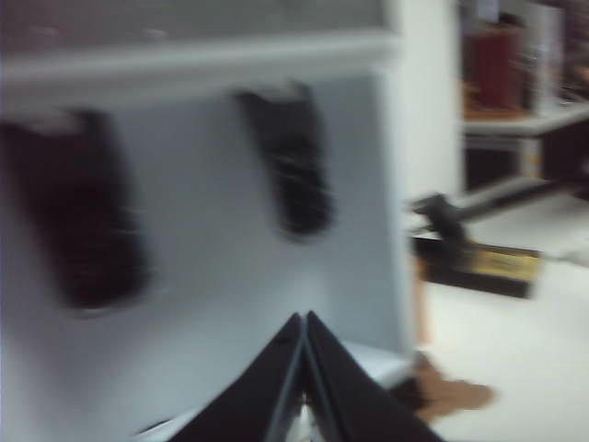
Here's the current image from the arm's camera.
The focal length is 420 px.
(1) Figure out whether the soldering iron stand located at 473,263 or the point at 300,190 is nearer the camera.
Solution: The point at 300,190, I think.
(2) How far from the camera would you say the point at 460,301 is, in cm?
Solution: Looks like 38.1 cm.
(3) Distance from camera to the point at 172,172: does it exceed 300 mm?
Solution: No.
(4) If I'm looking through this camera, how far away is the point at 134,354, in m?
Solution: Around 0.235 m.
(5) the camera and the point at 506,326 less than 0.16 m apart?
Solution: No.
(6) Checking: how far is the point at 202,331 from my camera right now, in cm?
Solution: Its depth is about 25.2 cm.
